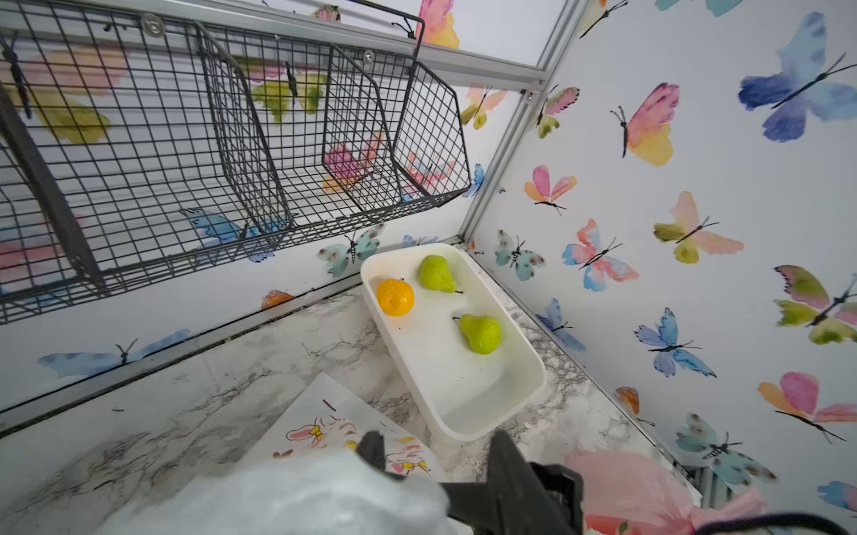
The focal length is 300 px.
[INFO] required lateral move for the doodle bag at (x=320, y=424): Left
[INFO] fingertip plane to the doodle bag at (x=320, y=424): 232 mm
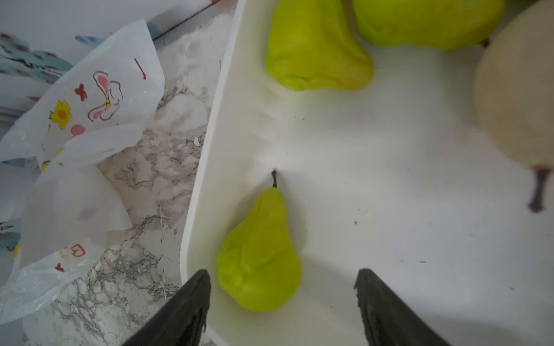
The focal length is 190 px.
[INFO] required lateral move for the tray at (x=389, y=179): Right
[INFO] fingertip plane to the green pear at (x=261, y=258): 42 mm
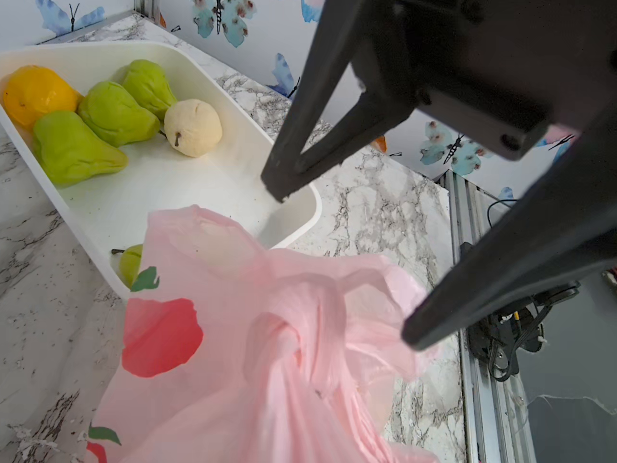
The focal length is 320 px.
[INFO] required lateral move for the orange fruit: Left
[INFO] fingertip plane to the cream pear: 347 mm
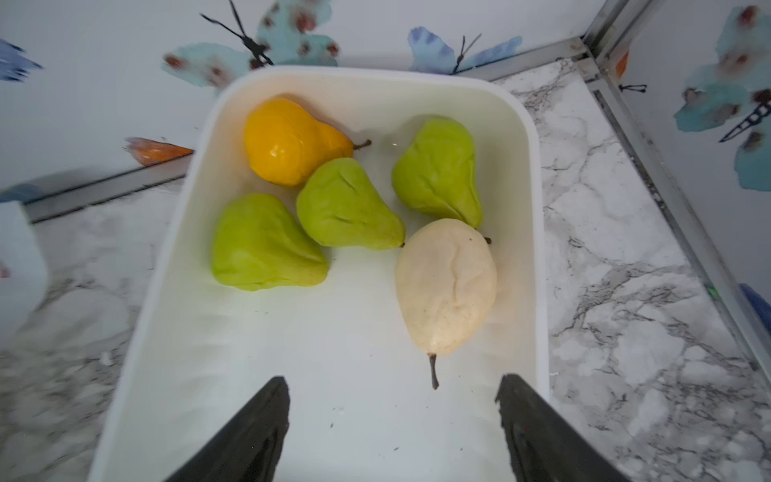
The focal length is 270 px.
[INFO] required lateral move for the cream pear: Right
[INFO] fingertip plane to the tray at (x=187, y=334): 85 mm
